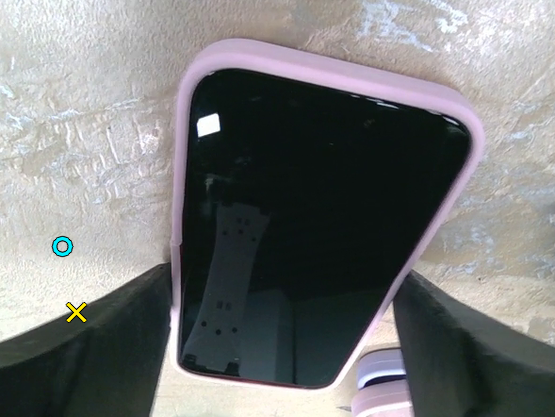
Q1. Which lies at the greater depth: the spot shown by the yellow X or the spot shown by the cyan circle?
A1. Between the spot shown by the yellow X and the spot shown by the cyan circle, the one lying at greater depth is the spot shown by the cyan circle.

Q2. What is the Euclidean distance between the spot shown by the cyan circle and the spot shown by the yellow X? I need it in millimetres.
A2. A straight line from the spot shown by the cyan circle to the spot shown by the yellow X would be 55 mm long.

